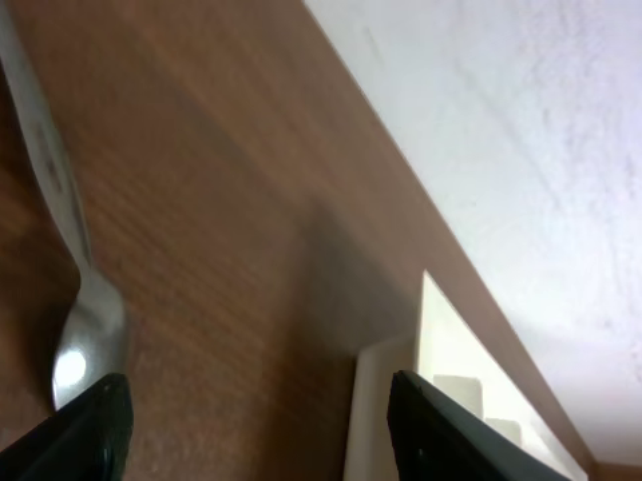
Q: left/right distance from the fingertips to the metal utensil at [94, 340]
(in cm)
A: left by 4.9
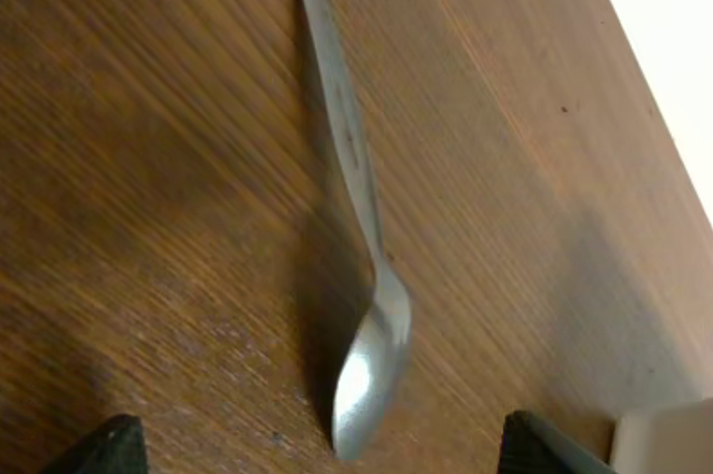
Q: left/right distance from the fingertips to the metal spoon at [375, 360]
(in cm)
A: right by 1.2
